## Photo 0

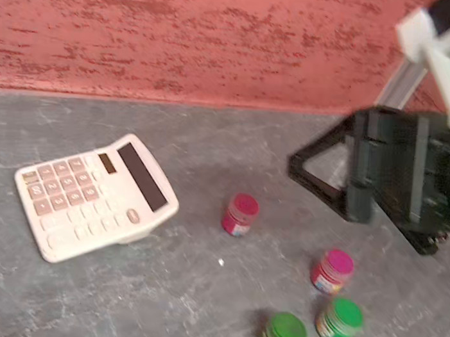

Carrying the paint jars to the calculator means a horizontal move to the left in the frame.
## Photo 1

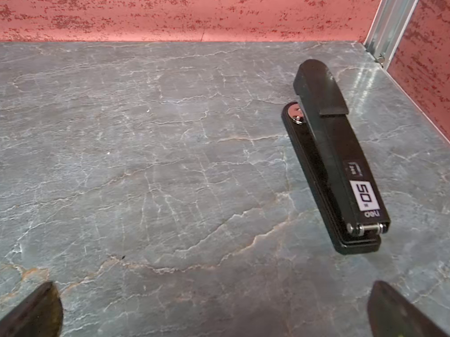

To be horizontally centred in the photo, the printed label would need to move left.
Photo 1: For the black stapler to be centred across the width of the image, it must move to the left.
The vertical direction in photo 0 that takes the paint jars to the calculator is up.
